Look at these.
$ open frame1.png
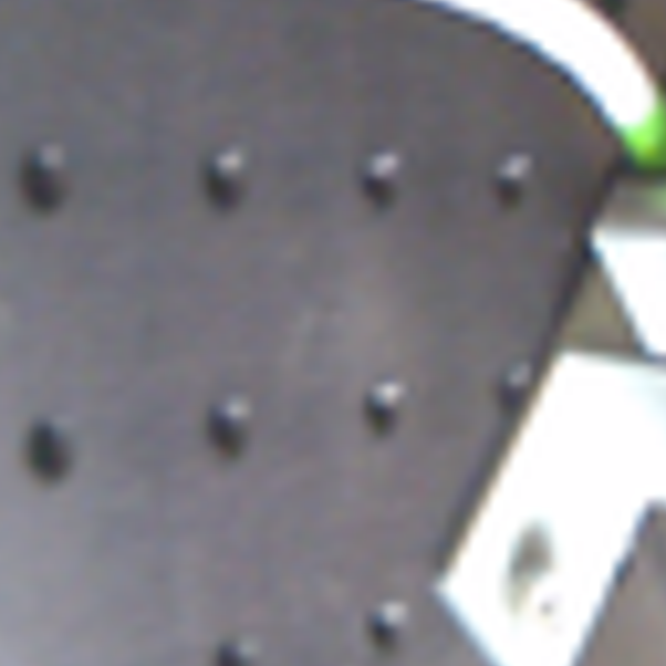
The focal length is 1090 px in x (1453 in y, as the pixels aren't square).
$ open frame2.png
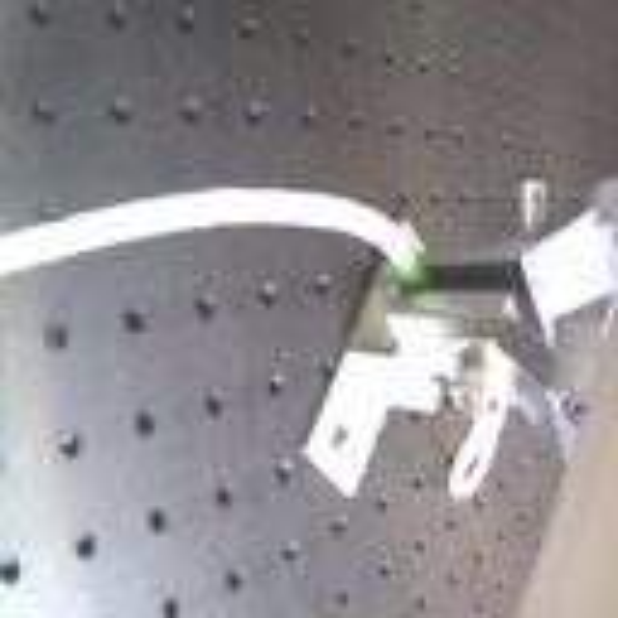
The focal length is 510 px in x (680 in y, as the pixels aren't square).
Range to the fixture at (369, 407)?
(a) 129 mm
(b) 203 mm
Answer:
b
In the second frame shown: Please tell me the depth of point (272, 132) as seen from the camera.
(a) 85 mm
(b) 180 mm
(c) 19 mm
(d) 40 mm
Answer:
b
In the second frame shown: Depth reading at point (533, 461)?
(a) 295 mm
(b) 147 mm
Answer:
a
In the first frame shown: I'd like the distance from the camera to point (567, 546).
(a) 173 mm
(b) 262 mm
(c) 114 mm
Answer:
a
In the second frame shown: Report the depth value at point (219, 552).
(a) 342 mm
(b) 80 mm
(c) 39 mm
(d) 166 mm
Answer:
d
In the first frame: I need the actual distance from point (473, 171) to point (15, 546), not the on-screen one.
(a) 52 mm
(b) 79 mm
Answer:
b
